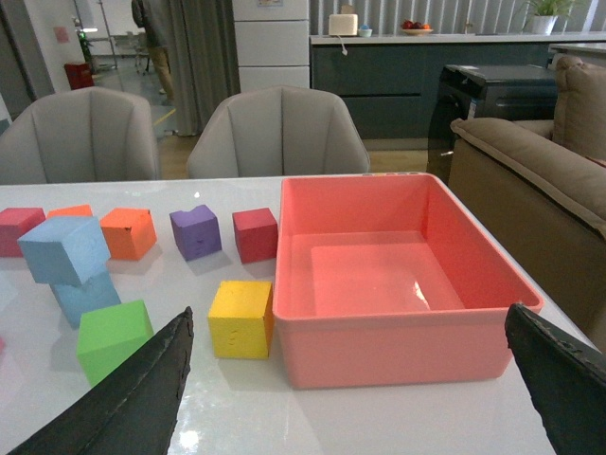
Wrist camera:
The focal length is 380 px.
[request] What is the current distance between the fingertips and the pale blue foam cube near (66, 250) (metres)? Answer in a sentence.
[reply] The pale blue foam cube near (66, 250) is located 0.387 metres from the end effector's fingertips.
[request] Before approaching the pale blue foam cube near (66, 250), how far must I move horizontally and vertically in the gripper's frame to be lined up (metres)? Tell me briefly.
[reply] Shift 0.257 metres to the left and 0.143 metres down.
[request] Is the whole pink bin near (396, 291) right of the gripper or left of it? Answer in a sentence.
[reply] To grasp the whole pink bin near (396, 291), the jaws have to slide right.
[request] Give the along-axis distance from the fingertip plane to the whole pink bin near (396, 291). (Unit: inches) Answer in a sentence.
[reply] The approach-axis offset between the TCP and the whole pink bin near (396, 291) is 12.8 inches.
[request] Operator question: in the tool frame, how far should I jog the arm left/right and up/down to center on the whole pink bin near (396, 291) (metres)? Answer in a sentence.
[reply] The gripper should go 0.116 metres to the right and 0.255 metres down.
